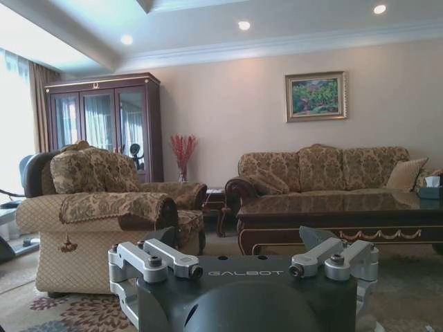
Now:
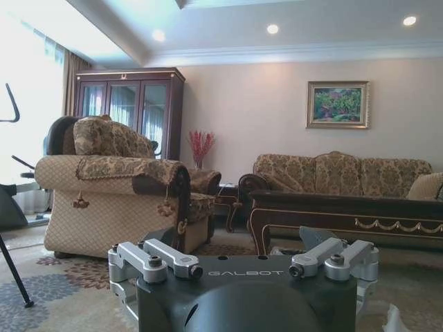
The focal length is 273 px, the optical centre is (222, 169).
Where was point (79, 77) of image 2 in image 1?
[48, 89]
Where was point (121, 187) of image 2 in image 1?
[108, 226]
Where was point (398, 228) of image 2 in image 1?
[380, 236]
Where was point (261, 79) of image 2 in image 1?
[237, 76]
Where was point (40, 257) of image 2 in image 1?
[34, 300]
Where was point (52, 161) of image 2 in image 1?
[33, 205]
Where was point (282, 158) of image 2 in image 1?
[266, 156]
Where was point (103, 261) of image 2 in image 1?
[99, 296]
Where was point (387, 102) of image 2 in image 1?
[364, 90]
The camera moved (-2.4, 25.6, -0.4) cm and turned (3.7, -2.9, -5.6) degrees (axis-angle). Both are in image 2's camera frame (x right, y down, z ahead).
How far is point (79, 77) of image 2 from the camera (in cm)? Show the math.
In image 1: (48, 89)
Lens distortion: small
Without the rotation = (48, 89) rotated by (-3.7, 2.9, 5.6) degrees = (77, 95)
Shift in y = 95 - 77 = 18 px
Pixels from centre = 95 - 169 = -74 px
Depth = (focal length · move down - pixels from centre · move ahead) / shift = (273 · 25.6 - (-74) · (-0.4)) / 18 = (6988.8 - 29.6) / 18 = 6959.2 / 18 = 386.6 cm
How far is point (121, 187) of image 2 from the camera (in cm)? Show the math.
In image 1: (108, 226)
Lens distortion: small
Without the rotation = (108, 226) rotated by (-3.7, 2.9, 5.6) degrees = (117, 233)
Shift in y = 233 - 187 = 46 px
Pixels from centre = 233 - 169 = 64 px
Depth = (focal length · move down - pixels from centre · move ahead) / shift = (273 · 25.6 - 64 · (-0.4)) / 46 = (6988.8 - (-25.6)) / 46 = 7014.4 / 46 = 152.5 cm
